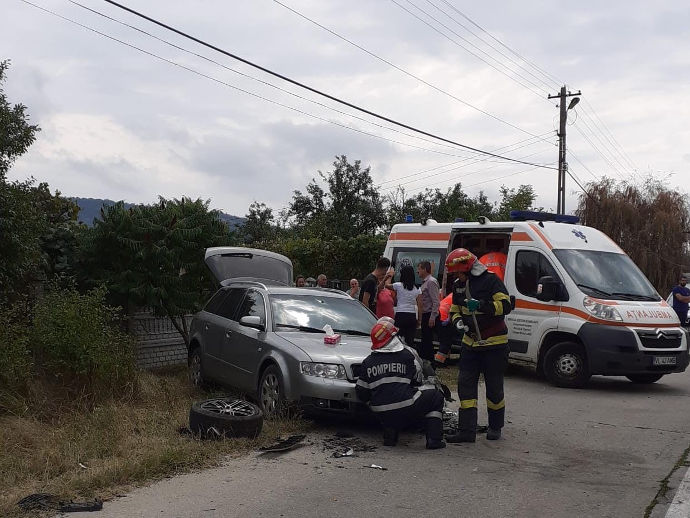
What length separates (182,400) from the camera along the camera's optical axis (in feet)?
30.2

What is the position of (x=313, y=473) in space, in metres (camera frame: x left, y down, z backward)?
(0.26, 1.75, -6.16)

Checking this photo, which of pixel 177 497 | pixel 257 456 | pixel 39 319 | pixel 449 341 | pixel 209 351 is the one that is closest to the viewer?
pixel 177 497

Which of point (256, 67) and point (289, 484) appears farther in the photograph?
point (256, 67)

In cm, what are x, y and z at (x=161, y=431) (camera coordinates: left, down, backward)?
(180, 170, -737)

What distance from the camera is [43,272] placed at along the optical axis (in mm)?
12198

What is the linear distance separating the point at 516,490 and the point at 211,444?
2784 millimetres

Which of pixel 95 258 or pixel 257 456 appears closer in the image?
pixel 257 456

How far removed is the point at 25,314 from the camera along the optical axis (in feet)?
30.3

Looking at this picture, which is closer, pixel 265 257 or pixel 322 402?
pixel 322 402

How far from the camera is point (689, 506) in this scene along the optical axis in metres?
5.30

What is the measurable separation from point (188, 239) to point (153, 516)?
28.1 feet

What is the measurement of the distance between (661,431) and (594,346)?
2898 mm

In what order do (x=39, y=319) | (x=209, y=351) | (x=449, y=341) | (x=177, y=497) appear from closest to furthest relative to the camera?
1. (x=177, y=497)
2. (x=39, y=319)
3. (x=209, y=351)
4. (x=449, y=341)

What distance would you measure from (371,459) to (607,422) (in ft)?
11.0

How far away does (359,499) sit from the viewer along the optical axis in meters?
5.42

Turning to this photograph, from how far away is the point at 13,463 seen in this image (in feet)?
19.9

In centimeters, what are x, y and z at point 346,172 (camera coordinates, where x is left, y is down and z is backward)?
(-10, -501, -4338)

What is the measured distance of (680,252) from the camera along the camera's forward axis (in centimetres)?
3718

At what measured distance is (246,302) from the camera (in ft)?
31.6

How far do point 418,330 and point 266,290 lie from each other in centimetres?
484

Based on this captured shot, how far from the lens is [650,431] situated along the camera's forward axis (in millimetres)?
8043

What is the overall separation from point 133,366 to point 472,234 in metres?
6.70
